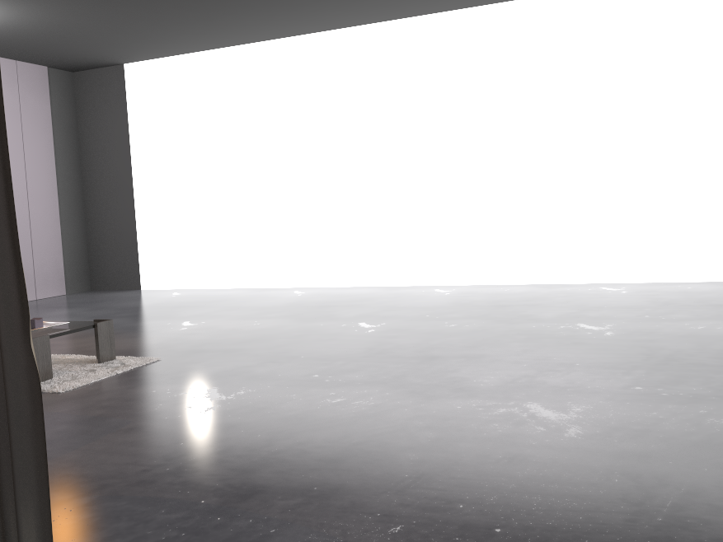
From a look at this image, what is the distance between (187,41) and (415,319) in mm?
4745

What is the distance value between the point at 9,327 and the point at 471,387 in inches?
102

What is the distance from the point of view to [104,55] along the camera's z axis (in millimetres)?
8993

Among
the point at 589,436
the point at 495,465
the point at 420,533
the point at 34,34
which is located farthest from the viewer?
the point at 34,34

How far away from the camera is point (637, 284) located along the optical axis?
728cm

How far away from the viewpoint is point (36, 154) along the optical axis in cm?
926

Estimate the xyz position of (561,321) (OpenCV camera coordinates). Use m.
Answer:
(1.47, 0.37, 5.41)

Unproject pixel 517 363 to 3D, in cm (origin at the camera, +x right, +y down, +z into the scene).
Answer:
(88, 52, 413)

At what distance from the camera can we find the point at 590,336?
4788mm

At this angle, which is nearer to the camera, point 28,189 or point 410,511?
point 410,511

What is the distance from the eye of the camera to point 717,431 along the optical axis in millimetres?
2802

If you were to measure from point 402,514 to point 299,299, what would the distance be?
5.55 m

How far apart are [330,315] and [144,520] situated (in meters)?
4.19

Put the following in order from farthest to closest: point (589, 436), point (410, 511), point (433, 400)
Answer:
point (433, 400) → point (589, 436) → point (410, 511)

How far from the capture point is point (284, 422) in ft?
10.7

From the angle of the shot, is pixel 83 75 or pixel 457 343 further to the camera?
pixel 83 75

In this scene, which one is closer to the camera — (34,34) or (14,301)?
(14,301)

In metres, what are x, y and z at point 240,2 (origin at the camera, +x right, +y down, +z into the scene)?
(-1.19, -2.63, 7.08)

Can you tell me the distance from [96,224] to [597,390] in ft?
26.7

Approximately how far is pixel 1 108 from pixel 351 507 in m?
1.53

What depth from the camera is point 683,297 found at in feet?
20.4

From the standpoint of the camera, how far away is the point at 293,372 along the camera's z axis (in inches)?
167

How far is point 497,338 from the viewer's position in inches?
194
